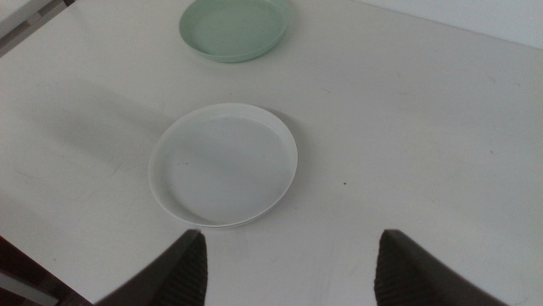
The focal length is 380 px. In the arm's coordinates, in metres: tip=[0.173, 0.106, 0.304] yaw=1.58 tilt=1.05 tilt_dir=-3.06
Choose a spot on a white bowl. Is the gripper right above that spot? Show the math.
White bowl: pixel (224, 163)
Spot straight below the gripper: below the picture
Error right in the picture ≈ -0.099 m
Error up in the picture ≈ 0.255 m
Picture right, in the arm's axes = (cos(yaw), sin(yaw)) = (cos(1.58), sin(1.58)) = (-0.009, 1.000)
Picture up, in the arm's axes = (-sin(yaw), cos(yaw)) = (-1.000, -0.009)
Move = error right × picture right + error up × picture up = -0.099 × (-0.009, 1.000) + 0.255 × (-1.000, -0.009) = (-0.254, -0.101) m
New position = tip + move = (0.173, 0.106) + (-0.254, -0.101) = (-0.081, 0.005) m
Length of the move = √((-0.254)² + (-0.101)²) = 0.273 m
Lined up (within 0.02 m)? 0.273 ≥ 0.02, so no
